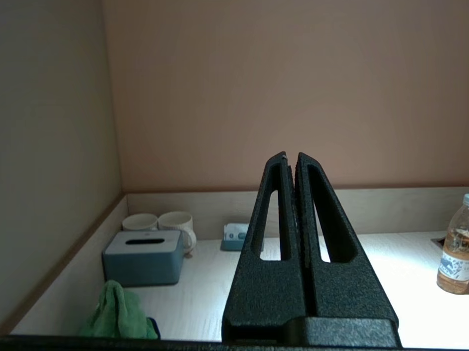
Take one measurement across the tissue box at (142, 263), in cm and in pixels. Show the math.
True size ≈ 12.6 cm
Opposite edges: (142, 231), (143, 285)
Apparent size = √((143 − 142)² + (285 − 231)²) = 54 px
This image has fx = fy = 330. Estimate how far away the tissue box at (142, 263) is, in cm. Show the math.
Distance from the camera = focal length × true size ÷ apparent size = 330 × 12.6 ÷ 54 = 77.0 cm
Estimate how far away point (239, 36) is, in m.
0.809
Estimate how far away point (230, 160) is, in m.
0.915
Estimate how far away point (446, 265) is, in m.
0.736
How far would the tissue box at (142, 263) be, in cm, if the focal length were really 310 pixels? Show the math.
Distance from the camera = focal length × true size ÷ apparent size = 310 × 12.6 ÷ 54 = 72.3 cm
